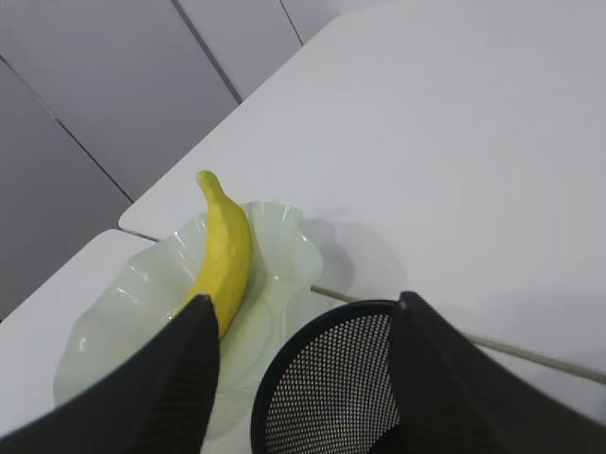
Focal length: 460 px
(1) What's the range from the camera to the pen holder at (331,396)?
1) 15 centimetres
2) 10 centimetres
3) 7 centimetres
4) 21 centimetres
Solution: 4
(2) What's the range from the camera to the banana at (225,251)?
1) 84 centimetres
2) 18 centimetres
3) 8 centimetres
4) 38 centimetres
Solution: 4
(3) hand lined up w/ the pen holder at (331,396) to within 4.9 centimetres?
1) No
2) Yes
Solution: 1
(4) So is the banana at (225,251) left of the fingers, or right of them?
1) right
2) left
Solution: 2
